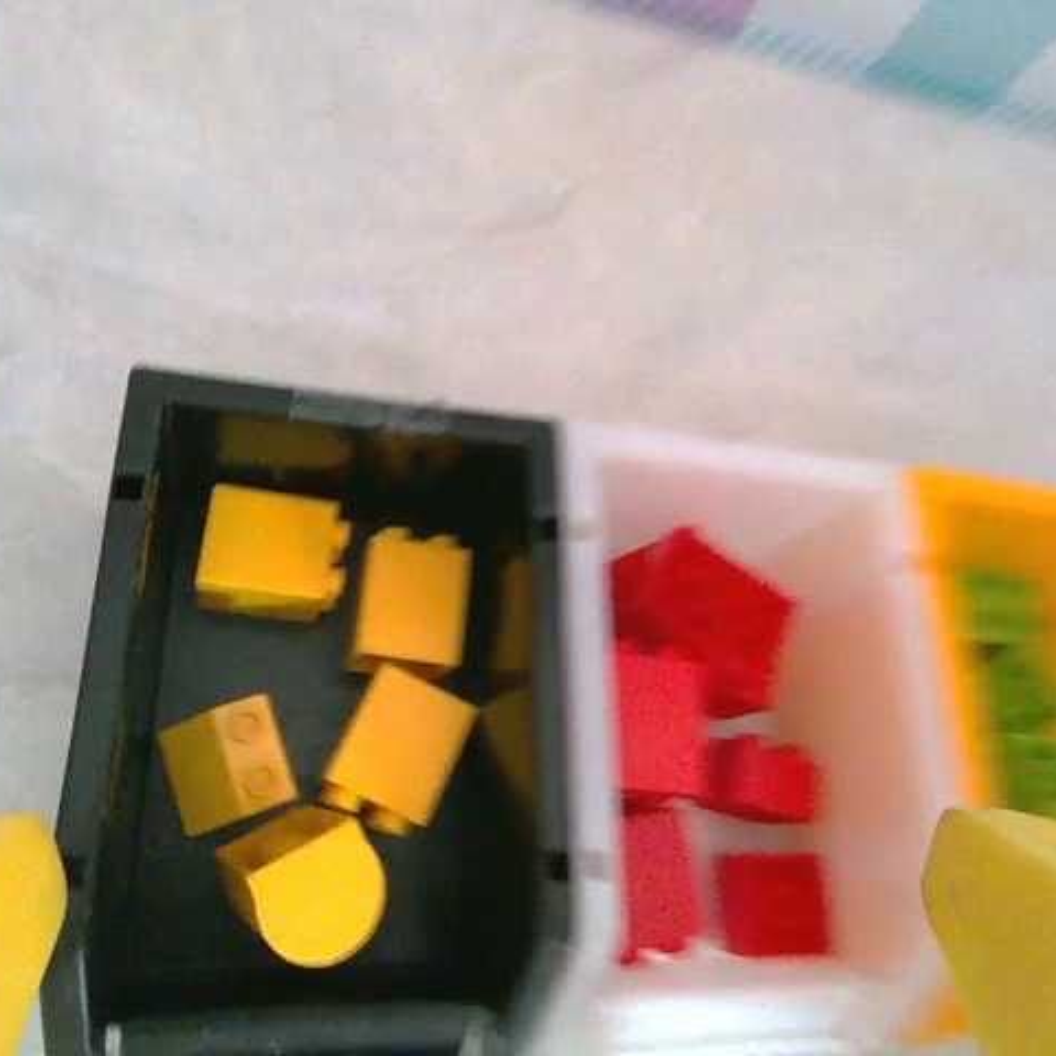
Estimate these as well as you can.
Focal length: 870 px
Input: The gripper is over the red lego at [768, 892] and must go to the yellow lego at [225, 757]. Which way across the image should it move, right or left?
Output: left
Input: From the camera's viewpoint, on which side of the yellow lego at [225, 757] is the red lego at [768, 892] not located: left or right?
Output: left
